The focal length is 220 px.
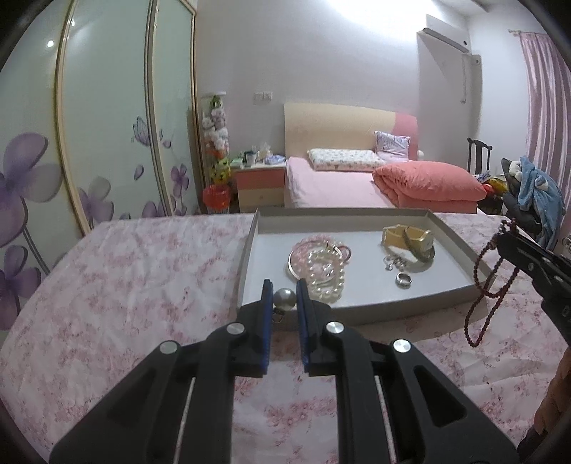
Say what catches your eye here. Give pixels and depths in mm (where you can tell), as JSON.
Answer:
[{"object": "pink bead bracelet", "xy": [314, 246]}, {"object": "thin silver bangle", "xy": [293, 266]}, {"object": "grey tray", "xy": [375, 309], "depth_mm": 184}, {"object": "silver ring", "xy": [403, 280]}, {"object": "small silver ball bead", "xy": [284, 297], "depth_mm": 120}, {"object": "white pearl bracelet", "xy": [327, 276]}]

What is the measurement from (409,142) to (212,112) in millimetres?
2041

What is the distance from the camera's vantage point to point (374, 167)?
172.5cm

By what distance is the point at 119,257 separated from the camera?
29.7 cm

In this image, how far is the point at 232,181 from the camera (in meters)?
2.009

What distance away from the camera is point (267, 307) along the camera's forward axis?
0.311 feet

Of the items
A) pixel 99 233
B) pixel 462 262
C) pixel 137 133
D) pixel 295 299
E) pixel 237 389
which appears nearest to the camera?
pixel 295 299

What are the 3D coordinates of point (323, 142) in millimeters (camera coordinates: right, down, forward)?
(379, -896, 2020)

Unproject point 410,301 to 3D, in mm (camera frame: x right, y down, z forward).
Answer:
(123, 67, 182)

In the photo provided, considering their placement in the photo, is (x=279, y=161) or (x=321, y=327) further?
(x=279, y=161)

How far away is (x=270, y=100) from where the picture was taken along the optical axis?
186.8cm

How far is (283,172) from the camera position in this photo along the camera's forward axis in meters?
1.872

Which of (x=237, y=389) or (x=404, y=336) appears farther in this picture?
(x=404, y=336)

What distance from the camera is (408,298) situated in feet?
0.590

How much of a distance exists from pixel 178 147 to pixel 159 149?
1.197ft

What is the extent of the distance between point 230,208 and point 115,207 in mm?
1265

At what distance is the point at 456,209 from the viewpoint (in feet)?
3.509

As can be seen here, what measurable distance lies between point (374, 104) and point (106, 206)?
8.022 feet
